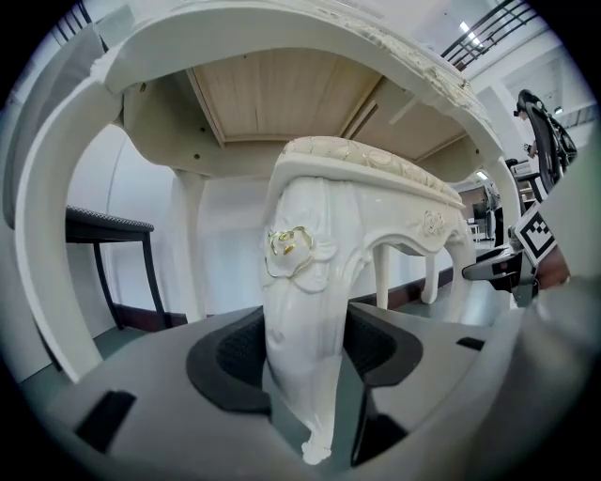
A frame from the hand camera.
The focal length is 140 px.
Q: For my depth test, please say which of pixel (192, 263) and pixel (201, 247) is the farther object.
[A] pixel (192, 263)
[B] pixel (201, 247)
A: [B]
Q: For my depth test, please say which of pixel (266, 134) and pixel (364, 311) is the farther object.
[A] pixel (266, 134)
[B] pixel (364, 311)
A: [A]
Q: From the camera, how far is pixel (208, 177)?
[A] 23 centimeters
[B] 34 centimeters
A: [B]
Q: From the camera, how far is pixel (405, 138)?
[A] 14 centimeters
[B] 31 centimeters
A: [B]
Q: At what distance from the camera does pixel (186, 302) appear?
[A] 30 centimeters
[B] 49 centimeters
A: [A]
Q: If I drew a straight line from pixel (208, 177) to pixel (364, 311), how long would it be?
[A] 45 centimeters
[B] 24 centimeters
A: [A]
